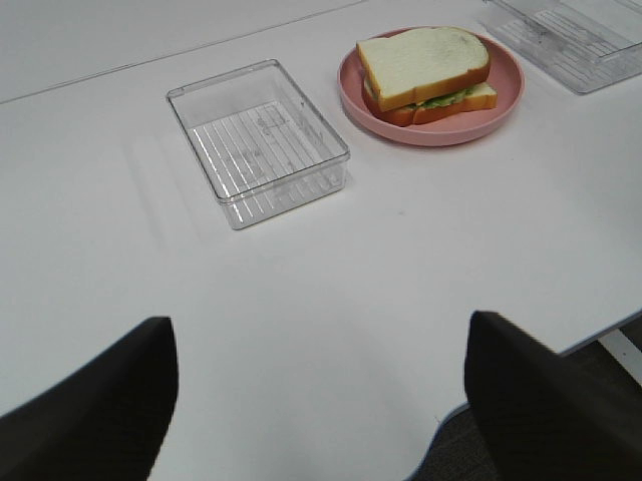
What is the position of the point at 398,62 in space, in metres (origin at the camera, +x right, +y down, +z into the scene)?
(0.087, -0.171, 0.545)

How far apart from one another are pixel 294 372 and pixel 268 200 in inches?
6.46

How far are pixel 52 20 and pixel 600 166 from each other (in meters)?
0.782

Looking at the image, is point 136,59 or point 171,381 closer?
point 171,381

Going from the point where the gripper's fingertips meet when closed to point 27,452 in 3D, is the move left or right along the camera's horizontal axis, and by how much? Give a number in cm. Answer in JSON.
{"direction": "left", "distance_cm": 3.8}

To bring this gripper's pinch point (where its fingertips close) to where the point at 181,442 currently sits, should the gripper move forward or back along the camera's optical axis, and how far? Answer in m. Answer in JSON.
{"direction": "forward", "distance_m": 0.227}

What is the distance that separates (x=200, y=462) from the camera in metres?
0.338

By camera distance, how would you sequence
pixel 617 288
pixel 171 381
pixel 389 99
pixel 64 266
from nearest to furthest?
pixel 171 381 → pixel 617 288 → pixel 64 266 → pixel 389 99

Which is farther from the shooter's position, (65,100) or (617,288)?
(65,100)

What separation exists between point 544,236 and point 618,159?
0.141 m

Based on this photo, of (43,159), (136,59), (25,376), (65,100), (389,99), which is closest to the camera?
(25,376)

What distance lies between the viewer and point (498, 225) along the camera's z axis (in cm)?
46.0

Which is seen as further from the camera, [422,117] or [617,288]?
[422,117]

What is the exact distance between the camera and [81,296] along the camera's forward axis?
432mm

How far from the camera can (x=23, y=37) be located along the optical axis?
0.736 metres

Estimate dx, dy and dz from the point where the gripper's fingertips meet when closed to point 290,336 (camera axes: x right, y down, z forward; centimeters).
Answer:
(-2.3, 6.2, 27.5)

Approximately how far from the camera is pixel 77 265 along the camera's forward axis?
1.491 ft

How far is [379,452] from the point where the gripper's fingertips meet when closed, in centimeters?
25.3

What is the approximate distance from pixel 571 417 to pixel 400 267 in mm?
360

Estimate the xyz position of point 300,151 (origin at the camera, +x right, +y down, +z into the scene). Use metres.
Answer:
(-0.021, -0.073, 0.541)

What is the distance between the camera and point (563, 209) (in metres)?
0.468

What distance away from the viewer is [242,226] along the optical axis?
1.552 ft

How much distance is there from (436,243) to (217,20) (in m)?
0.502

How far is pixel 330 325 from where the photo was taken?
401 mm

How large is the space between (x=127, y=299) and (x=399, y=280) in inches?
9.22

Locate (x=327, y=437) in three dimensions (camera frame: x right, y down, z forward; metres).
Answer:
(0.006, 0.151, 0.344)

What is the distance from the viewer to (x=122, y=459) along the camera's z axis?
0.090 m
